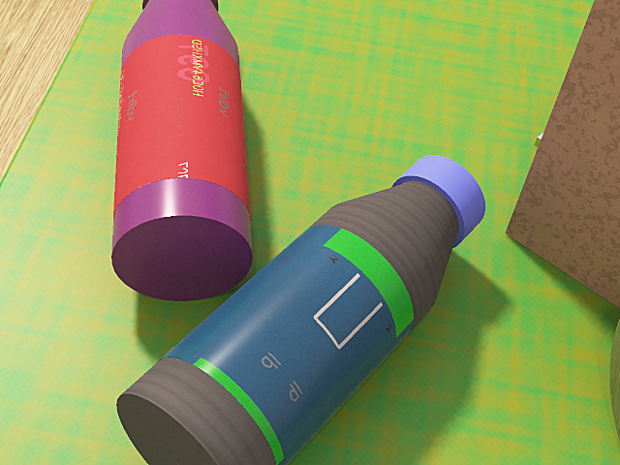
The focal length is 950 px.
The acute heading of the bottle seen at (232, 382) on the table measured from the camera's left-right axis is 51 deg.
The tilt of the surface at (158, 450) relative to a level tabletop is 90 deg.
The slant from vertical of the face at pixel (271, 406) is 50 deg.
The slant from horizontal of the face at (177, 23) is 2 deg.
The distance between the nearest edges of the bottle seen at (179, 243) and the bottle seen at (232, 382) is 0.7 centimeters.
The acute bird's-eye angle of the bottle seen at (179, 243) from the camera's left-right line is 85 deg.
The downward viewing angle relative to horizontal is 50 deg.
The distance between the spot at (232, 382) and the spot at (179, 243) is 6.1 centimeters.
